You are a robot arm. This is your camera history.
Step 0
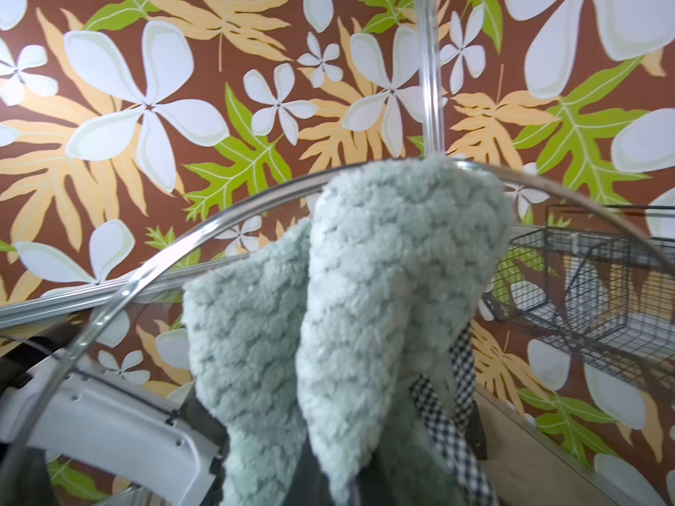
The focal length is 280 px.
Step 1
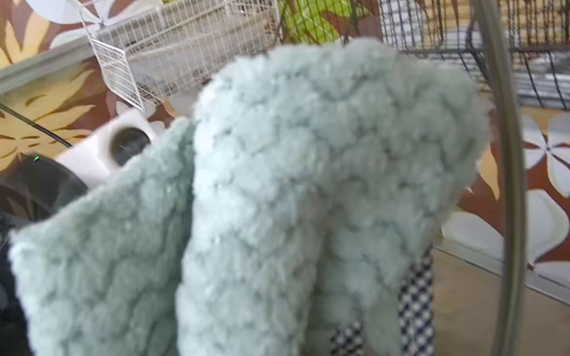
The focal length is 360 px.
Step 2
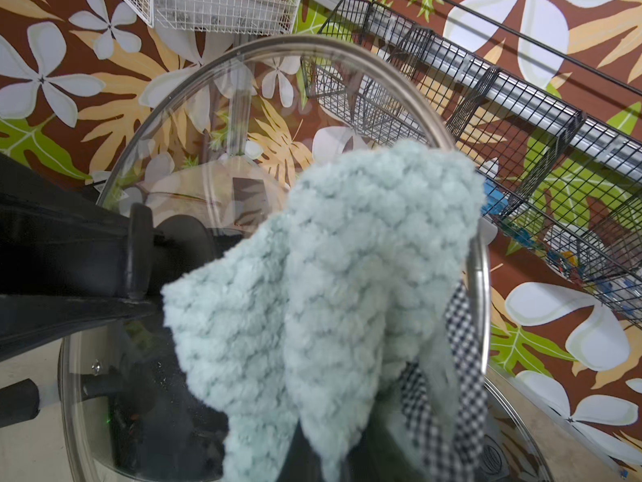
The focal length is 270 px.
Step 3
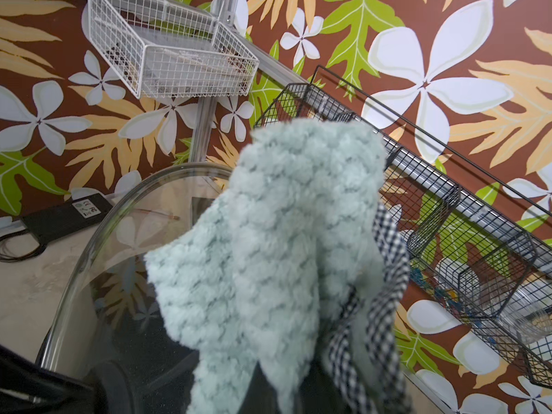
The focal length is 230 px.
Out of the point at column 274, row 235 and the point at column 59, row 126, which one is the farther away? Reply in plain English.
For the point at column 274, row 235 versus the point at column 59, row 126, the deeper object is the point at column 59, row 126.
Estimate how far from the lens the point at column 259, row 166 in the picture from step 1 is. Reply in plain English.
Seen from the camera, the point at column 259, row 166 in the picture from step 1 lies at a depth of 6.5cm.
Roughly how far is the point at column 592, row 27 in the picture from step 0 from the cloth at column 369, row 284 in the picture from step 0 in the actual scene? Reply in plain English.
distance from the point at column 592, row 27 in the picture from step 0 to the cloth at column 369, row 284 in the picture from step 0 is roughly 55.7cm
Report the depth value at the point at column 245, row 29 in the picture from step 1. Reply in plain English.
Measured from the camera, the point at column 245, row 29 in the picture from step 1 is 54.7cm away.
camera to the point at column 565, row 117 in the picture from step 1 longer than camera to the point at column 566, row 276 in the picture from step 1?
no
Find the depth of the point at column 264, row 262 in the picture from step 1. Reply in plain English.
The estimated depth of the point at column 264, row 262 in the picture from step 1 from the camera is 6.5cm.
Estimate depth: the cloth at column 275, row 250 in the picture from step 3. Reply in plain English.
The range from the camera to the cloth at column 275, row 250 in the picture from step 3 is 6.8cm.
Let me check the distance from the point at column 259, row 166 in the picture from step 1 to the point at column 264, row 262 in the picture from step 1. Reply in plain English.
The distance of the point at column 259, row 166 in the picture from step 1 from the point at column 264, row 262 in the picture from step 1 is about 1.6cm.
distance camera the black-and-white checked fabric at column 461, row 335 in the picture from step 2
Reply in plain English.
The black-and-white checked fabric at column 461, row 335 in the picture from step 2 has a depth from the camera of 7.6cm.
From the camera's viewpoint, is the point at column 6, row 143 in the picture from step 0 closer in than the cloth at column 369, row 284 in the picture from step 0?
no
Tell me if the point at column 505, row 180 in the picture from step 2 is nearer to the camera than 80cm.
yes
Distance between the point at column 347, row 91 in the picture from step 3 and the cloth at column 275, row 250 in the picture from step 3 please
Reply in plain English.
The real-world distance between the point at column 347, row 91 in the picture from step 3 and the cloth at column 275, row 250 in the picture from step 3 is approximately 48.7cm.
